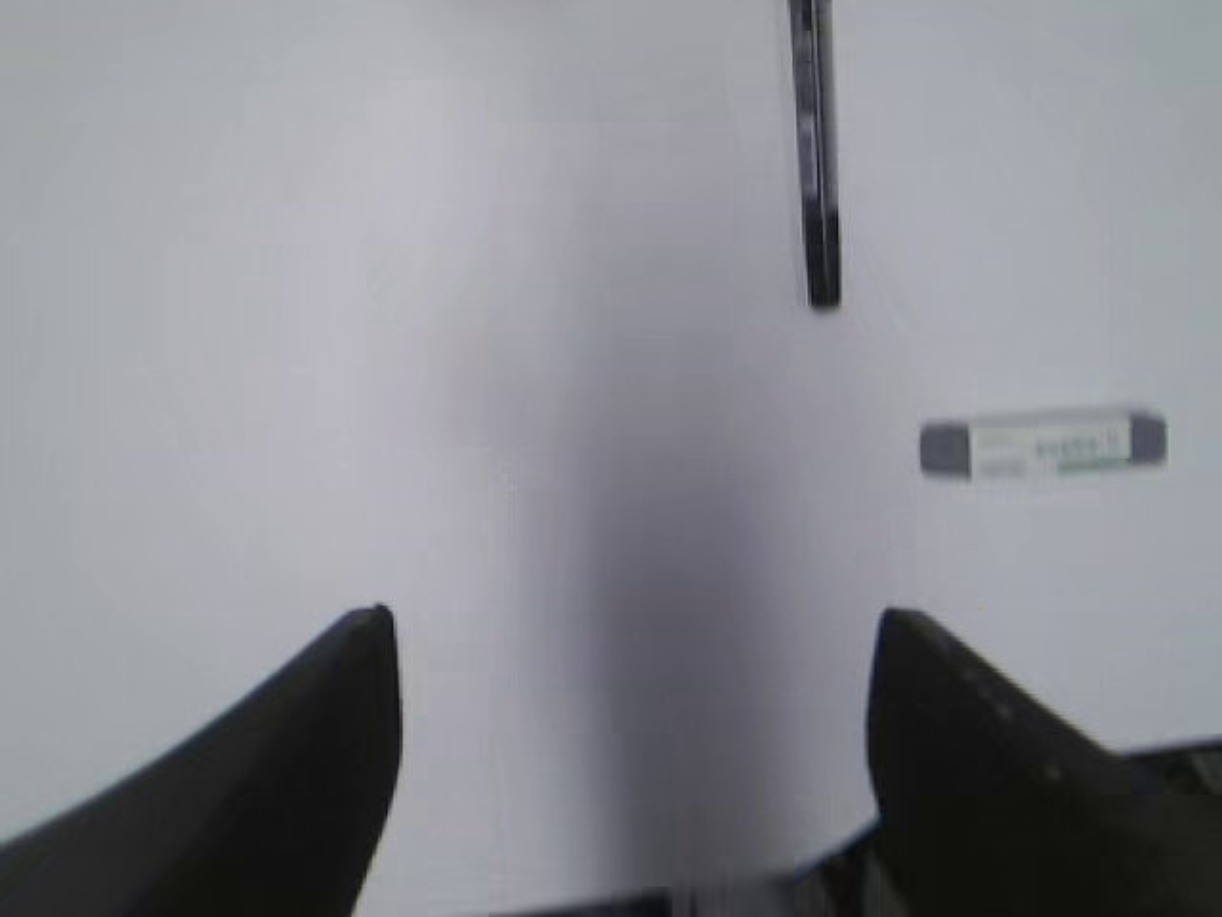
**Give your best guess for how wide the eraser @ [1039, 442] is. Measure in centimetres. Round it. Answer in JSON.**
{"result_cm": 2}

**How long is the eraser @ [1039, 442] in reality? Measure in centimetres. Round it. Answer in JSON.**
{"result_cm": 7}

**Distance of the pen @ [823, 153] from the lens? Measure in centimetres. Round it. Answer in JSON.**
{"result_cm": 24}

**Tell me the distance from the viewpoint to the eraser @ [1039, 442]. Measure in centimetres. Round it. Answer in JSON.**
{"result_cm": 26}

